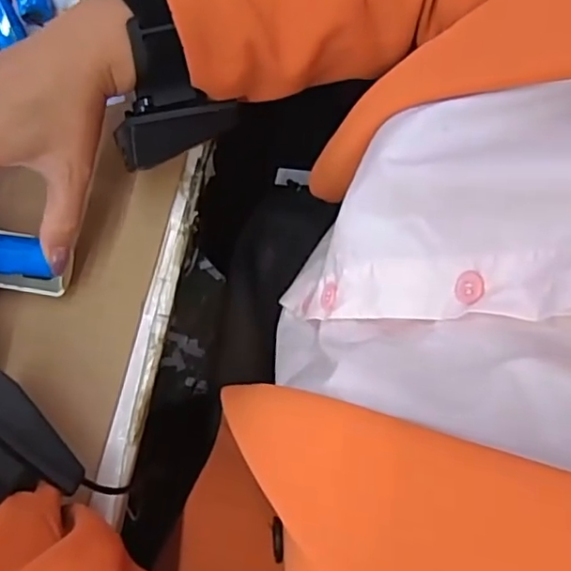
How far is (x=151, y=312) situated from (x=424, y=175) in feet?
0.643

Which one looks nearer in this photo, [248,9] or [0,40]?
[248,9]

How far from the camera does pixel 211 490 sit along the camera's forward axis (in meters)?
0.478

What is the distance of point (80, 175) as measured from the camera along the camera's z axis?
0.306 metres

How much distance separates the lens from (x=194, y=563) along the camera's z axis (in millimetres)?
486

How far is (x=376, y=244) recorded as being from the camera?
259 millimetres

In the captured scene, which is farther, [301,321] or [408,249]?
[301,321]

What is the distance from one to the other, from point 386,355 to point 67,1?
1.060ft

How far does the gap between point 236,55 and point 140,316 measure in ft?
0.529

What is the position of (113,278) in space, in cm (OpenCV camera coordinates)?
(-10.6, -0.5, 36.3)

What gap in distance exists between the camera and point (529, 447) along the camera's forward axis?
18.9cm

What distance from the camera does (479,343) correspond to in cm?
22.8

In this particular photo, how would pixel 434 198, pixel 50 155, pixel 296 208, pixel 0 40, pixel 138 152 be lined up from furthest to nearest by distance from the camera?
pixel 296 208
pixel 0 40
pixel 138 152
pixel 50 155
pixel 434 198

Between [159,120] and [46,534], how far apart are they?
0.211 m

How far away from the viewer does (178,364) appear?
3.508ft

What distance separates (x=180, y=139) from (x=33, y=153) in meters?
0.084

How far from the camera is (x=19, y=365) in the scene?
0.349m

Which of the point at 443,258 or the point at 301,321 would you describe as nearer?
the point at 443,258

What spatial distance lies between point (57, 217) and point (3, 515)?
0.145 metres

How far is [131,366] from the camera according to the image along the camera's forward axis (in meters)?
0.363

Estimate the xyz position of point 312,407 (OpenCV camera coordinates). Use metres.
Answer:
(0.009, 0.046, 0.251)

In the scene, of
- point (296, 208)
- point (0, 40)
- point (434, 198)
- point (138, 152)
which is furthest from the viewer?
point (296, 208)

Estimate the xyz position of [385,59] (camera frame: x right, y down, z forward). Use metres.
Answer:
(0.055, -0.128, 0.346)
